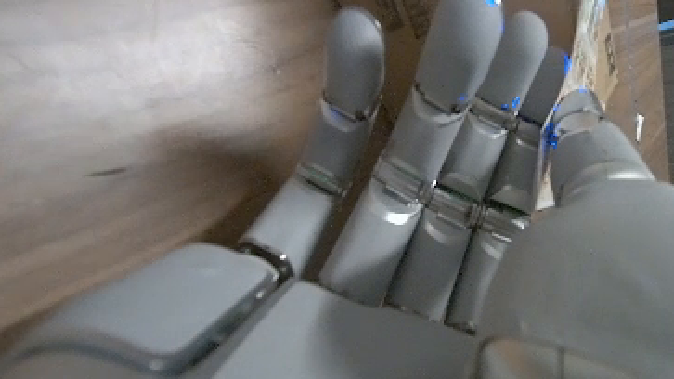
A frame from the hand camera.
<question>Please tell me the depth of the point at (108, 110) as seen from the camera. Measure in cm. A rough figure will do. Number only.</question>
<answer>13</answer>
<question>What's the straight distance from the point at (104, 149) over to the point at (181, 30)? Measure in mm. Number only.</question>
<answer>40</answer>
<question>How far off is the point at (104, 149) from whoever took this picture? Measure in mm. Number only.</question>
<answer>133</answer>
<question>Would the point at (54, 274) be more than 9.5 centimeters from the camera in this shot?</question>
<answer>yes</answer>
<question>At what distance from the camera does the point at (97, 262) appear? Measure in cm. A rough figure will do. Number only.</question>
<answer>13</answer>
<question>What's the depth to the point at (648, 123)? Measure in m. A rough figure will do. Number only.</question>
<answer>0.54</answer>
